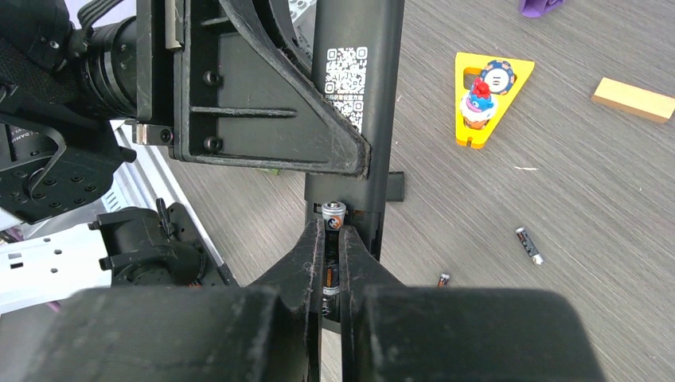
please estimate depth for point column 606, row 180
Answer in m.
0.379

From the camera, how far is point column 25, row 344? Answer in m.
0.528

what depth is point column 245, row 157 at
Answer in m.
0.155

